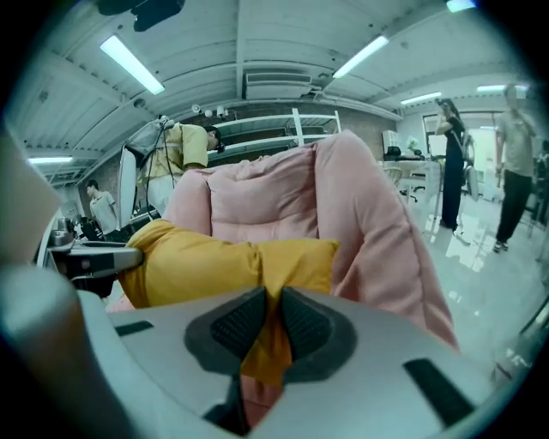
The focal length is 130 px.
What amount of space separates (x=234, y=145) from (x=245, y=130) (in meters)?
0.663

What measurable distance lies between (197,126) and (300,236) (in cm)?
98.5

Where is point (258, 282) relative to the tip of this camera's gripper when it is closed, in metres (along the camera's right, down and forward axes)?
(-0.009, 0.003, 0.005)

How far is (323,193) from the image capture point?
30.5 centimetres

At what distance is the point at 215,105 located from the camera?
6.608ft

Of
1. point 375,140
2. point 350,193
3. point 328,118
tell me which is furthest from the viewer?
point 375,140

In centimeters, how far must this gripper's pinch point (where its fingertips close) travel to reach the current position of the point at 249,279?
1.9

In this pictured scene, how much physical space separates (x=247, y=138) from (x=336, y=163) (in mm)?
2798

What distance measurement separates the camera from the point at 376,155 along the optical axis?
3428 mm

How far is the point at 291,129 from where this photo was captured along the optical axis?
8.407ft

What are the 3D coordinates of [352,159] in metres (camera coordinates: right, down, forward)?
(0.166, -0.136, 0.247)

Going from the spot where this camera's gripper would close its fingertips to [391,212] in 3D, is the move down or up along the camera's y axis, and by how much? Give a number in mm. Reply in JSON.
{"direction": "up", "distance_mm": 67}

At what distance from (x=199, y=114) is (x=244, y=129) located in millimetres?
1114

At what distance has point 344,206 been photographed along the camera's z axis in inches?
9.29

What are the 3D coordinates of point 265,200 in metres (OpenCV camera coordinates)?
(-0.031, -0.058, 0.358)

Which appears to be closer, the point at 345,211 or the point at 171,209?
the point at 345,211

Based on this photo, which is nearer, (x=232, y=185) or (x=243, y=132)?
(x=232, y=185)

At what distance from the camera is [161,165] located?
56.8 centimetres

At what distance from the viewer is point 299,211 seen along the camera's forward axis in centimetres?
34.4

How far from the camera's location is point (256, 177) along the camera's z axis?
0.366 m

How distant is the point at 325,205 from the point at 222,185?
312mm

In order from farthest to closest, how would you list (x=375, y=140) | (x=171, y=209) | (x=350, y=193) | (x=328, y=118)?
(x=375, y=140) → (x=328, y=118) → (x=171, y=209) → (x=350, y=193)

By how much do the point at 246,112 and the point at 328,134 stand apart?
1.954 m

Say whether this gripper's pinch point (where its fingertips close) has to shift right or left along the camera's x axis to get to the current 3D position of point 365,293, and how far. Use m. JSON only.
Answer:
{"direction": "right", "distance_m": 0.137}

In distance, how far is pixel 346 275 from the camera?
22.3cm

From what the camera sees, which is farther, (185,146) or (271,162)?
(185,146)

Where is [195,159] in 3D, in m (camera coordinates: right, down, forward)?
(-0.493, -0.375, 0.668)
